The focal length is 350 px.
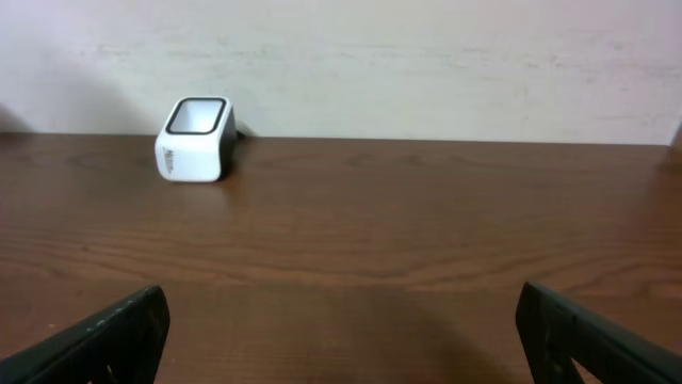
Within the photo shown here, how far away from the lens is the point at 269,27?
0.521 metres

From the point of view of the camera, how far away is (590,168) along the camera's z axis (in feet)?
1.677

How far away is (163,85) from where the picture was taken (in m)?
0.575

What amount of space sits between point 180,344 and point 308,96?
16.43 inches

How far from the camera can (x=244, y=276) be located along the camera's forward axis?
32.6 cm

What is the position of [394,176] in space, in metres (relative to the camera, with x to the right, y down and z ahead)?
(0.080, -0.020, 0.490)

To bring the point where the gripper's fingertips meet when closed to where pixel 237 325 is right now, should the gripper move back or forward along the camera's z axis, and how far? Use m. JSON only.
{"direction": "forward", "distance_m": 0.185}

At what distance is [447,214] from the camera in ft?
1.349

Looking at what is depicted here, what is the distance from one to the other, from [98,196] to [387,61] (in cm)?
44.9

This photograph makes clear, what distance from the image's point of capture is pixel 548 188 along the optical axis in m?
0.461

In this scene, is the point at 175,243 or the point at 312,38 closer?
the point at 175,243

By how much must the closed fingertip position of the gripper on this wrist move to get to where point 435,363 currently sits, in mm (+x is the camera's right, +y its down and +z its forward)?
(72, 92, 157)

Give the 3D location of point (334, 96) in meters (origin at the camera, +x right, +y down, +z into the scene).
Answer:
(-0.006, -0.155, 0.570)

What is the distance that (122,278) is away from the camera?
0.323m

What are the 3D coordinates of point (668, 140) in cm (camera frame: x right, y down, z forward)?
(55.6, -8.4, 57.6)

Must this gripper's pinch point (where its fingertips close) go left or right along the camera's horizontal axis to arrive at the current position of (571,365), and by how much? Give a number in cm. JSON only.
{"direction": "right", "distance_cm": 5.6}

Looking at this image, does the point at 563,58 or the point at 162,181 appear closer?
the point at 162,181

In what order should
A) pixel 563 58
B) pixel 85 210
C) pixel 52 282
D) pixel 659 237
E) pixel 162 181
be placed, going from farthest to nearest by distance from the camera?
pixel 563 58, pixel 162 181, pixel 85 210, pixel 659 237, pixel 52 282

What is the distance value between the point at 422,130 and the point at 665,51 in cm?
36.6

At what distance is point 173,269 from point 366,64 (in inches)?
15.71

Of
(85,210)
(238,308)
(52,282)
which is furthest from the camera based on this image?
(85,210)

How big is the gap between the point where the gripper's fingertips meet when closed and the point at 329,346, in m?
0.189

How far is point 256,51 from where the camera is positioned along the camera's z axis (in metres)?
0.540

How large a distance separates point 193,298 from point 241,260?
5.7cm

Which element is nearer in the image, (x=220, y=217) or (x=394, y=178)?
(x=220, y=217)

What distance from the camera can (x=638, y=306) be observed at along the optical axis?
0.296 meters

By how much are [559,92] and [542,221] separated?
0.874ft
